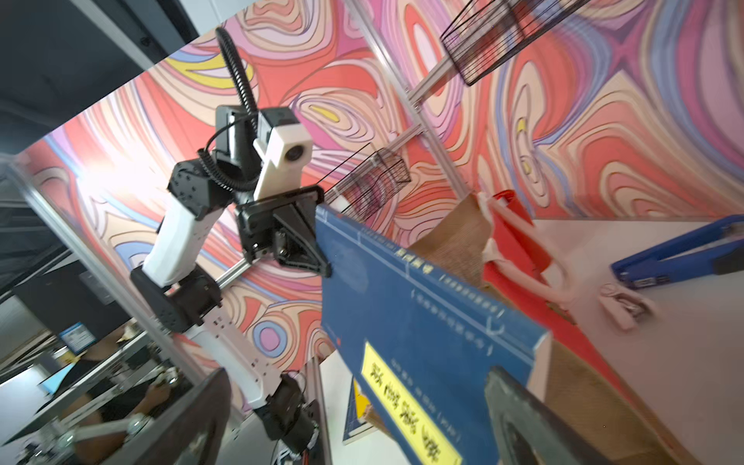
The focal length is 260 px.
How far away is the yellow label near <430, 444> from the hand's fingertips? Measure in cm. Format: JSON
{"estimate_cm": 12.0}
